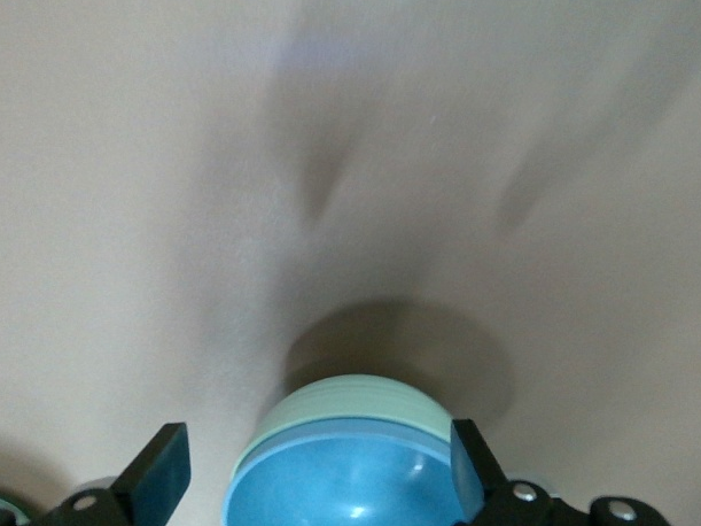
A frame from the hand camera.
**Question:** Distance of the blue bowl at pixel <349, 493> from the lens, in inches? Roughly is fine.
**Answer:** The blue bowl at pixel <349, 493> sits 10 in from the camera.

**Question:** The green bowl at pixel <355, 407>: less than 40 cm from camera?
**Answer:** yes

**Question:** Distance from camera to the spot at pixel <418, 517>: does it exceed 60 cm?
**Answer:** no

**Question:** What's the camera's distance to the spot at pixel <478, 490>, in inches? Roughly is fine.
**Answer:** In camera coordinates, the spot at pixel <478, 490> has a depth of 5 in.

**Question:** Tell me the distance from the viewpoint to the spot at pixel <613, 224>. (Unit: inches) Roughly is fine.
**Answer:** The camera is separated from the spot at pixel <613, 224> by 8 in.

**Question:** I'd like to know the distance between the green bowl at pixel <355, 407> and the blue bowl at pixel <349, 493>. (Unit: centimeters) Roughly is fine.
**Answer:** The actual distance between the green bowl at pixel <355, 407> and the blue bowl at pixel <349, 493> is close to 10 cm.

